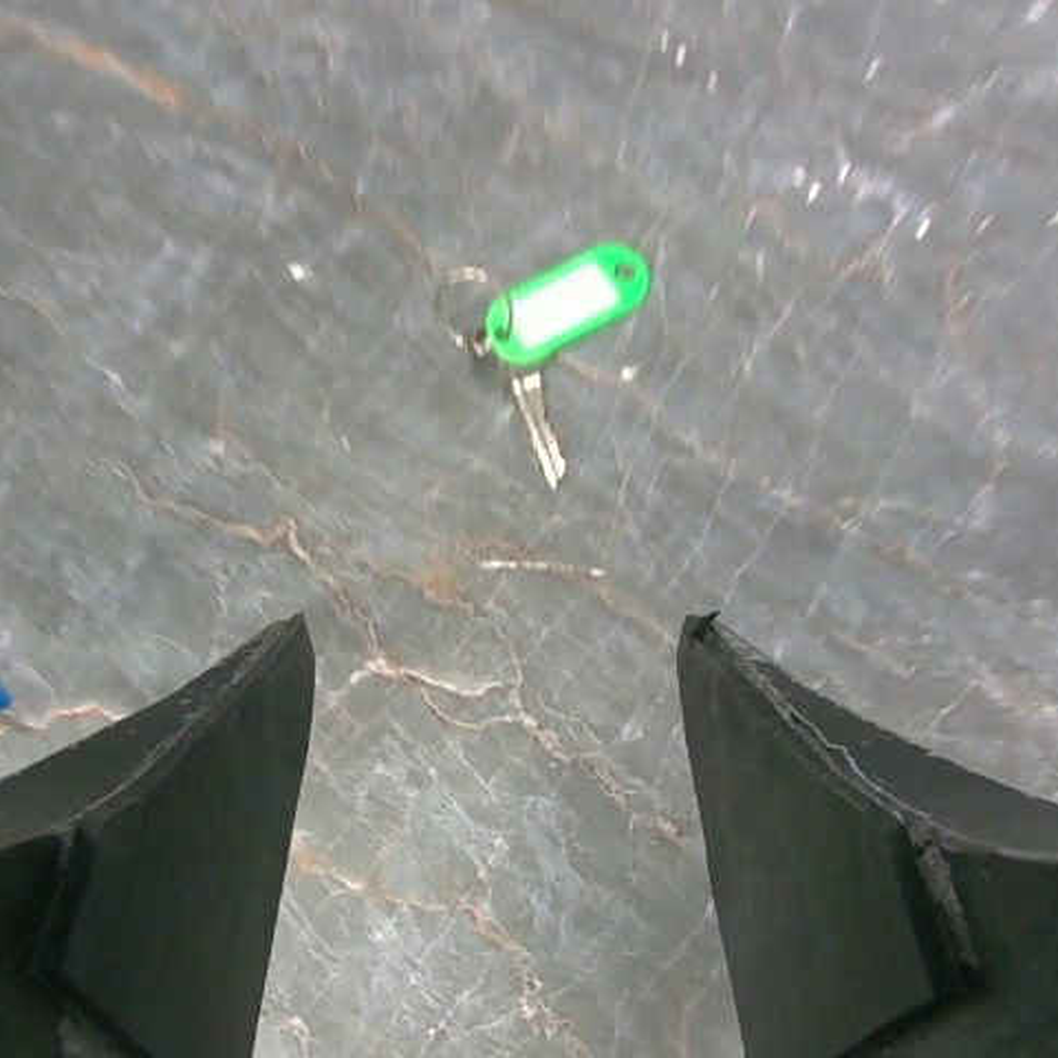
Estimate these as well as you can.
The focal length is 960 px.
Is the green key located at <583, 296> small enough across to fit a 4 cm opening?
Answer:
Yes
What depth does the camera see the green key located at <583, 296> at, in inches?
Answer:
10.6 in
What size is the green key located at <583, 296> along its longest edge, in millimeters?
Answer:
51 mm
